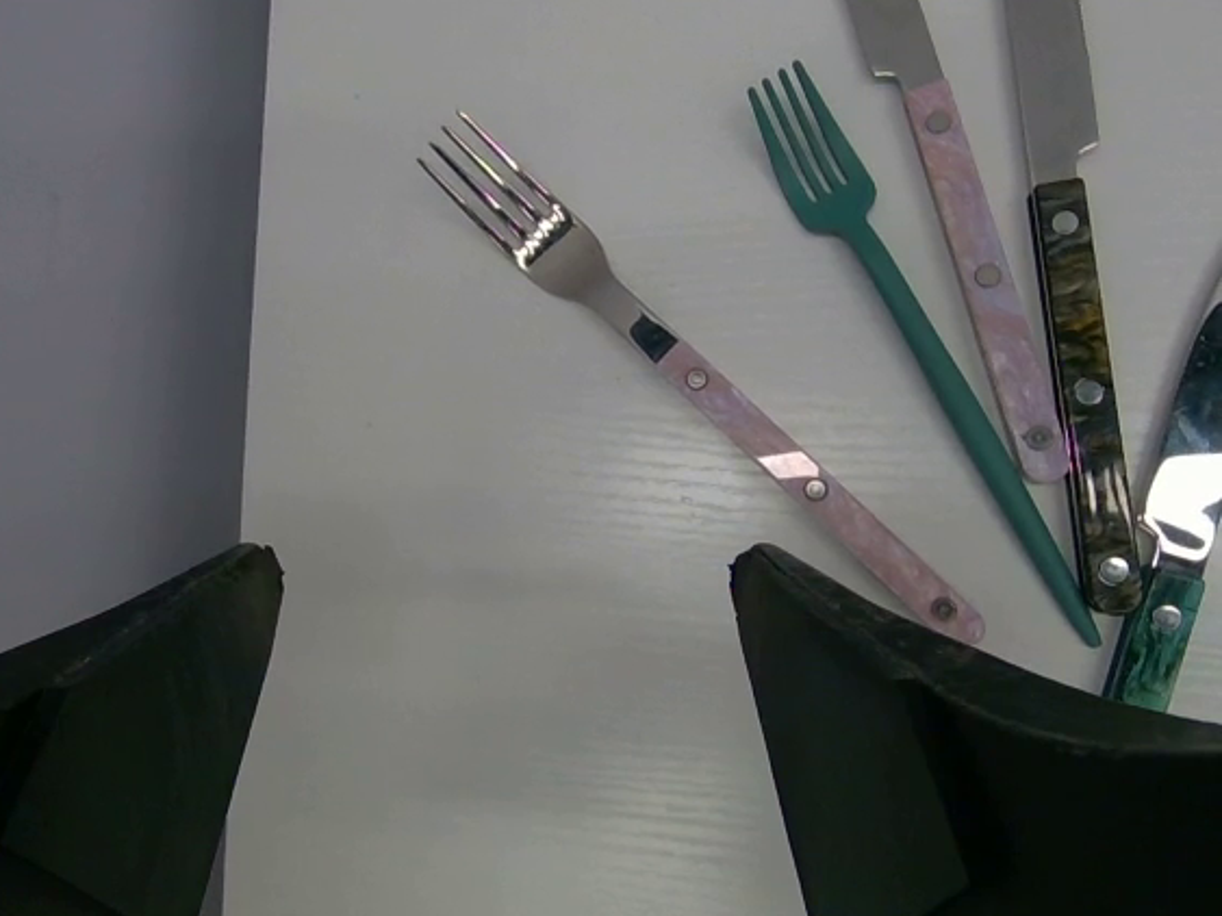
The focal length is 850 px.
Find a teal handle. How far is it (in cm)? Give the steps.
Location: (984, 443)
Edges: (855, 227), (1101, 644)
Size in pixels = sqrt((1101 - 855)^2 + (644 - 227)^2) = 484 px
Real size: about 13.0 cm
Distance = focal length * real size / size in pixels = 850 * 13.0 / 484 = 22.8 cm
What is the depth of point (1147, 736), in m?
0.063
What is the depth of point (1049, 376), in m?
0.227
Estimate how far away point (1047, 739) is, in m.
0.062
